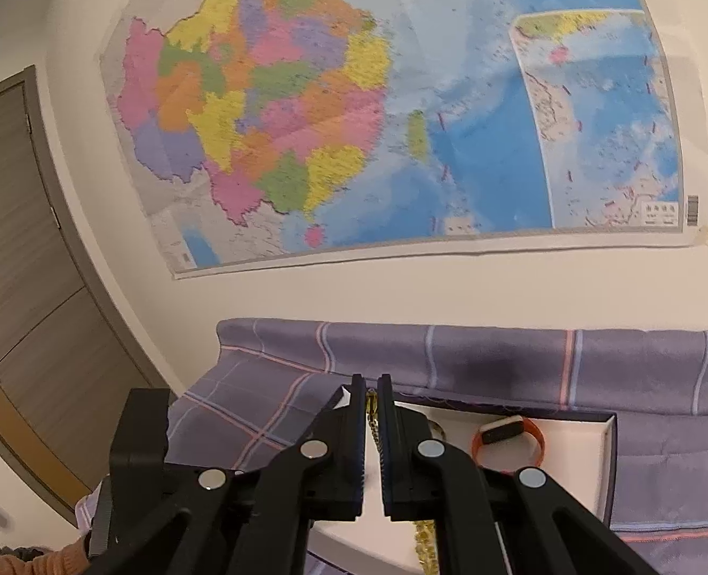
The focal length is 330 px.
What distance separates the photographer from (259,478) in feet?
0.217

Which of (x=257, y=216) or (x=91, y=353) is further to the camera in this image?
(x=91, y=353)

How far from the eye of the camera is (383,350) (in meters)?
0.425

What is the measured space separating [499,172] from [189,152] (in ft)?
1.527

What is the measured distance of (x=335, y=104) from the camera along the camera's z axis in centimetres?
29.9

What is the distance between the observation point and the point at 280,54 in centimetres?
29.1

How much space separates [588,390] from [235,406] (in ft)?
1.551

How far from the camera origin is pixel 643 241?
0.206 metres

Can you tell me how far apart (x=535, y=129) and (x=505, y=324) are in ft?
0.692

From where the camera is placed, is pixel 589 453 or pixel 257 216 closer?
pixel 589 453

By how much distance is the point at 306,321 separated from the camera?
51.8 cm

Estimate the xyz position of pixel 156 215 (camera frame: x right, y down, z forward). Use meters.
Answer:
(-0.450, -0.168, 0.637)

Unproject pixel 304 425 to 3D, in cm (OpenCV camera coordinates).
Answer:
(-6.1, 16.9, 37.4)

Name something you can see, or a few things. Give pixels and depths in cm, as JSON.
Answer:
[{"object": "wall map", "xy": [365, 108], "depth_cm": 28.6}]

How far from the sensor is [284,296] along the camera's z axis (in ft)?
1.730

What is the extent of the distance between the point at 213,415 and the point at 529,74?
1.869 feet

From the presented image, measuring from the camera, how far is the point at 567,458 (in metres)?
0.212

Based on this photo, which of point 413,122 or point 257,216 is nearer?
point 413,122
